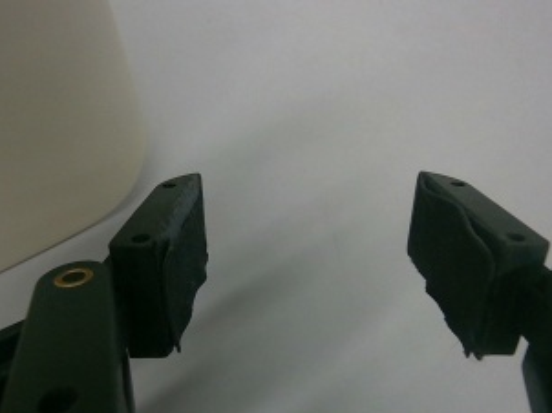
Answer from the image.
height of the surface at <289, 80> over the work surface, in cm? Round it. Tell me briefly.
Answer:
Relative to the work surface, the height of the surface at <289, 80> is 0 centimeters.
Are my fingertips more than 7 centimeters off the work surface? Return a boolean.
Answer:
False.
